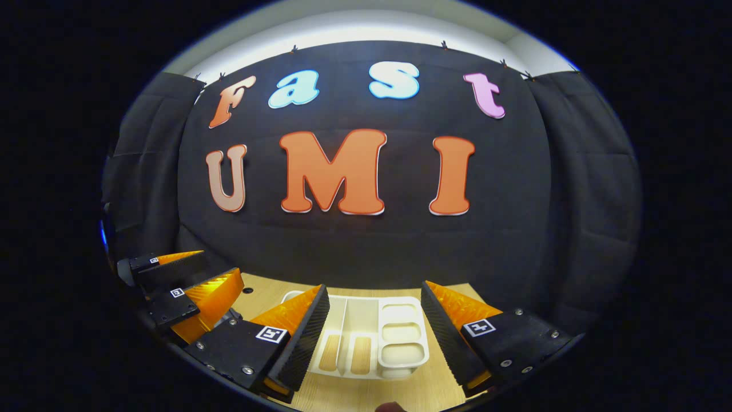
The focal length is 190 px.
Please tell me the depth of the surface at (452, 263) as seen from the camera. [centimeters] Roughly 63.6 centimetres.
I want to know how far the surface at (495, 294) is from the surface at (362, 88). [centimeters] Roughly 117.2 centimetres.
What distance separates the surface at (416, 315) from the camera in centimeters? Roughly 33.1 centimetres.
